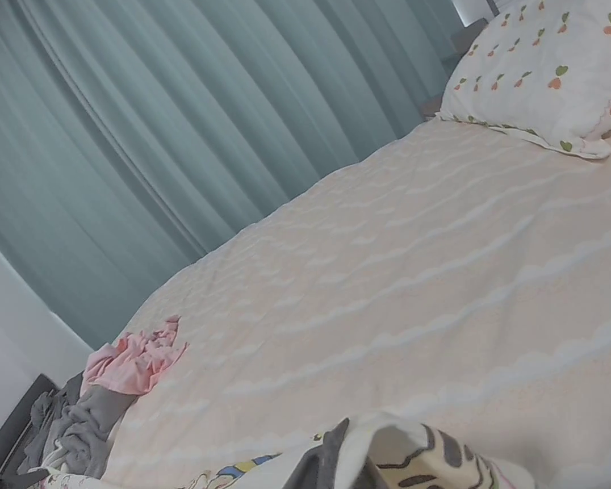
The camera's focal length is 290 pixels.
What's the length of the vector from the surface at (354, 345) to the surface at (474, 416)? Round it. Reply in plain English.
Answer:
It's about 0.14 m.
what depth is the surface at (354, 345) at
Round it. Reply in plain English.
Answer:
I'd estimate 0.27 m.
Please compute the straight-line distance between the surface at (550, 284) and the surface at (434, 175). Round it. Reply in plain English.
Answer:
About 0.36 m, straight-line.
Depth ordering question: the surface at (434, 175) in front of the surface at (577, 392) relative to the camera? Write 1 for yes and 0 for no.
Answer:
0
Report the point-to-point distance between the surface at (577, 392) and the surface at (577, 298). Round it. Reply in plain English.
Answer:
Around 0.08 m.
How far does the surface at (474, 416) lie from the point of view of this shot? Round it. Reply in plain English.
Answer:
Approximately 0.14 m.
camera to the surface at (550, 284) distance pls
Round it. Reply in plain English.
Answer:
0.18 m from the camera.
